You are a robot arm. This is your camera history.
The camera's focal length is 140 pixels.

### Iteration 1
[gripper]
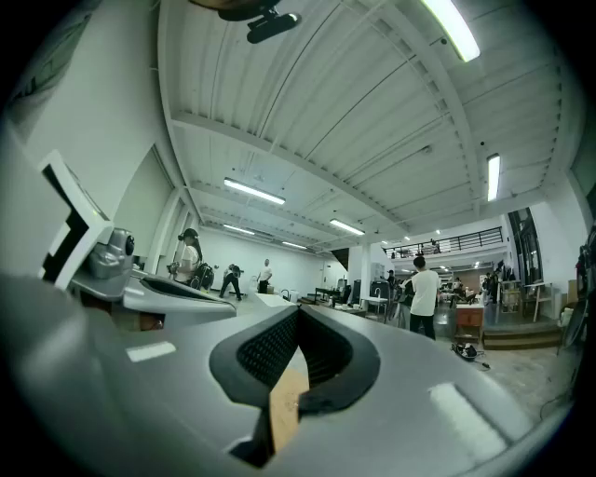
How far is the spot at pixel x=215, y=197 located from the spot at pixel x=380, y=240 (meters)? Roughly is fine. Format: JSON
{"answer_m": 4.9}
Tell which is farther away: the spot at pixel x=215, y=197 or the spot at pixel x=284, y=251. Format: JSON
{"answer": "spot at pixel x=284, y=251"}
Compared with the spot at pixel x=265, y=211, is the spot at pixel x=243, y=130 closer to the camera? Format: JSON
{"answer": true}
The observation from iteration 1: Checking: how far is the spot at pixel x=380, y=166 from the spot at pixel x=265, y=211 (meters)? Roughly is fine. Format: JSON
{"answer_m": 2.6}
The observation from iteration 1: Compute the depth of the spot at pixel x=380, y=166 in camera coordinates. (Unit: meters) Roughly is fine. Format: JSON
{"answer_m": 1.7}

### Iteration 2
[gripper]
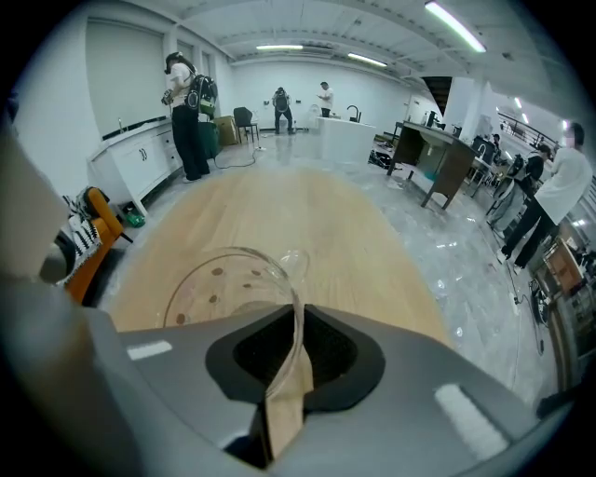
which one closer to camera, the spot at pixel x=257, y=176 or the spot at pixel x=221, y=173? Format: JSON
{"answer": "spot at pixel x=257, y=176"}
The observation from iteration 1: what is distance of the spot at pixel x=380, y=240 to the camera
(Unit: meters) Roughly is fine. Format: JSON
{"answer_m": 3.9}
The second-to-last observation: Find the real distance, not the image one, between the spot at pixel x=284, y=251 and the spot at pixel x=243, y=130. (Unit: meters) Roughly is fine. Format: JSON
{"answer_m": 4.6}
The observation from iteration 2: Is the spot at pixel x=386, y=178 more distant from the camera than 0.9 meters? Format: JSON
{"answer": true}
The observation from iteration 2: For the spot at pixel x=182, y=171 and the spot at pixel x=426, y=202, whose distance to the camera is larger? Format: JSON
{"answer": "spot at pixel x=182, y=171"}
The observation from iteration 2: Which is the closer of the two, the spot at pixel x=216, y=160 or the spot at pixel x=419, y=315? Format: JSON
{"answer": "spot at pixel x=419, y=315"}
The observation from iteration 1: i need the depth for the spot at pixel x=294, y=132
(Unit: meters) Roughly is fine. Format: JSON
{"answer_m": 1.5}
